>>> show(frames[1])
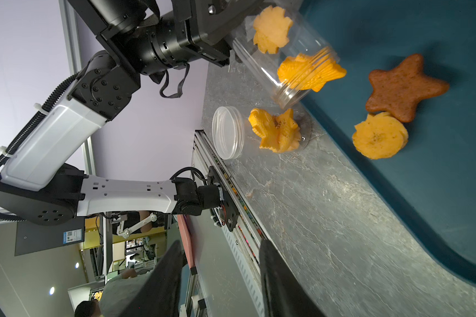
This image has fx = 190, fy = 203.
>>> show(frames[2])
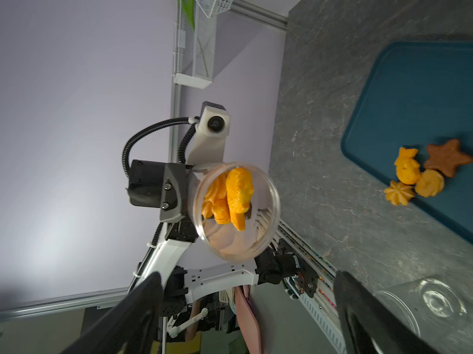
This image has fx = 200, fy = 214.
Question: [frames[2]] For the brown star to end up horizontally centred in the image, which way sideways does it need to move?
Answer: Left.

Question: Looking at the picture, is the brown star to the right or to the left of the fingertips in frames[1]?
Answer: Right.

